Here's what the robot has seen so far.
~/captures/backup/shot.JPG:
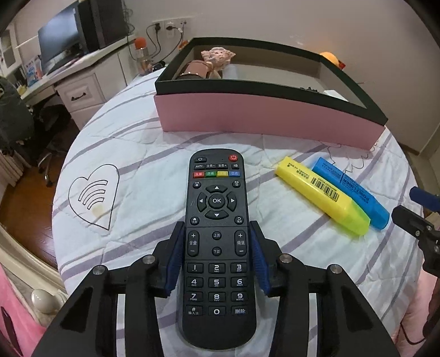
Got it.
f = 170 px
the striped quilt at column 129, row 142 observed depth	16.5cm
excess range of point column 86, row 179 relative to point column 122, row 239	2.6cm
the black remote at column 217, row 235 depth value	10.6cm
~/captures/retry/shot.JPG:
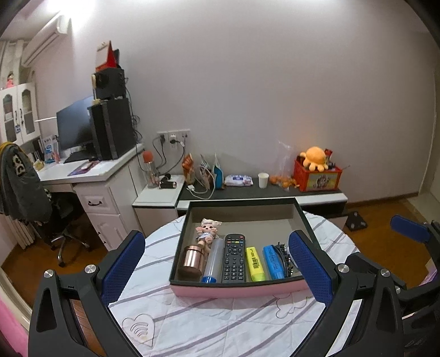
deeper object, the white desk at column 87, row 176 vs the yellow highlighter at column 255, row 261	the white desk
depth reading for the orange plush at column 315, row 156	103.8cm
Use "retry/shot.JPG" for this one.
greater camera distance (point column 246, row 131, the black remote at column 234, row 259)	point column 246, row 131
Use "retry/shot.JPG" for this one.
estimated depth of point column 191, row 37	88.2cm
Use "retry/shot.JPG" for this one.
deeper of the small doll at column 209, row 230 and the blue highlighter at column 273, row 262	the small doll
